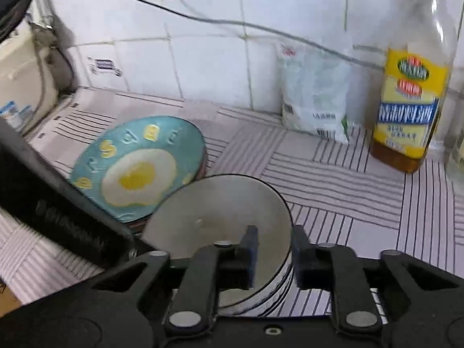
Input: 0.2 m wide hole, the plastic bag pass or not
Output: yes
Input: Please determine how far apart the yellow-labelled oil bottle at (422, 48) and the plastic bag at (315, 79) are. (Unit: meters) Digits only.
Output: 0.146
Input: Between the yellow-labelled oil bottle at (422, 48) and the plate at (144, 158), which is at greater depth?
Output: plate
